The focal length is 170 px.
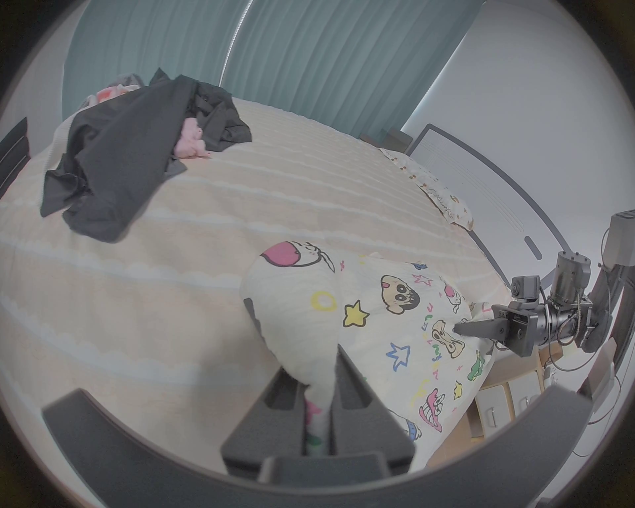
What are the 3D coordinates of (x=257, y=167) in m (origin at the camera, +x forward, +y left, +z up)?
(0.285, 0.108, 0.159)

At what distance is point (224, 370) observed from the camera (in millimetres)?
98

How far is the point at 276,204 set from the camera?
237 mm

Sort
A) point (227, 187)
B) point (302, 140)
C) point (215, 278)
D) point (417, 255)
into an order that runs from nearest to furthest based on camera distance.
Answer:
point (215, 278) < point (227, 187) < point (417, 255) < point (302, 140)

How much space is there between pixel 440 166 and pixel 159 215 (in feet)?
5.330

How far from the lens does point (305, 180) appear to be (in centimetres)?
31.8

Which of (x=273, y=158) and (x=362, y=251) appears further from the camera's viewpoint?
(x=273, y=158)

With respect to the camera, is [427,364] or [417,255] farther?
[417,255]

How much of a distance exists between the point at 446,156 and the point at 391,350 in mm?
1593

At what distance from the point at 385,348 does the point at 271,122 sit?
746 mm

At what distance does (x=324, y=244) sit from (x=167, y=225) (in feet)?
0.621

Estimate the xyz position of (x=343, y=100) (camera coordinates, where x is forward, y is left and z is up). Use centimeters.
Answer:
(113.5, -22.8, 129.5)

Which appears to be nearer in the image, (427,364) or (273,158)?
(427,364)

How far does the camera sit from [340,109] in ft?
3.956

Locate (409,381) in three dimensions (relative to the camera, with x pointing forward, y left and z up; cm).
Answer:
(9.3, -6.5, -8.9)

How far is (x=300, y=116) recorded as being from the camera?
904 mm

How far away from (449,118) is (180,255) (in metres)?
1.914

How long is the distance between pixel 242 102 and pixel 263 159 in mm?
796

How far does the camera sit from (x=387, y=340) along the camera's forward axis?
0.334ft

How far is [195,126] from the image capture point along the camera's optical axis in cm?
22.6

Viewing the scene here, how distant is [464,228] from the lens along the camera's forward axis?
0.872 meters

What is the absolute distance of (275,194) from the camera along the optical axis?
252mm

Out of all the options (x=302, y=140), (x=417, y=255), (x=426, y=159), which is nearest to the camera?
(x=417, y=255)
